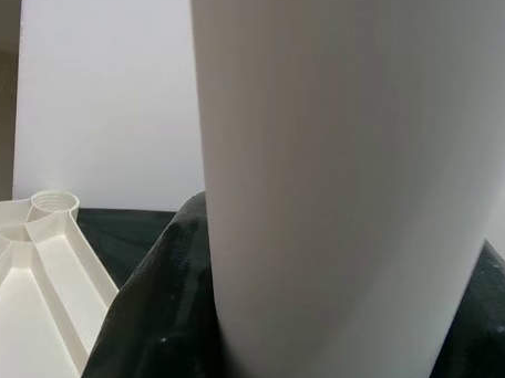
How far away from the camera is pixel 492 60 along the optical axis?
0.045m

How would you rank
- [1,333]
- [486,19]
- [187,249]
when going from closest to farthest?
[486,19]
[187,249]
[1,333]

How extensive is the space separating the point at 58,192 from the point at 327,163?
53.0 cm

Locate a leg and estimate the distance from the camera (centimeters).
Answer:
[356, 190], 5.3 centimeters

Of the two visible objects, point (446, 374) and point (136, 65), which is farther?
point (136, 65)

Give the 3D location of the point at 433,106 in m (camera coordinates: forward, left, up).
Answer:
(0.047, -0.019, 0.009)

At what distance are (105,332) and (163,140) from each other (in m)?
0.525

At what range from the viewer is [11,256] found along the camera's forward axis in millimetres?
524

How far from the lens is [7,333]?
416 mm

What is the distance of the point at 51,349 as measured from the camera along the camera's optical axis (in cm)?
41.1

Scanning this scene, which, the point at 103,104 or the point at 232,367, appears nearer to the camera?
the point at 232,367

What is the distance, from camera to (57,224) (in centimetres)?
54.1

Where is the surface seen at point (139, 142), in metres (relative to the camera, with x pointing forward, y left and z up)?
(0.555, 0.138, 0.058)

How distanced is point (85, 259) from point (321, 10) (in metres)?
0.533

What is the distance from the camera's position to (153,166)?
576 millimetres

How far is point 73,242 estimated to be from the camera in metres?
0.553

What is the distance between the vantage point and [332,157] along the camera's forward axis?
5.1cm

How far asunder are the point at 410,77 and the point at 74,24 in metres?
0.504
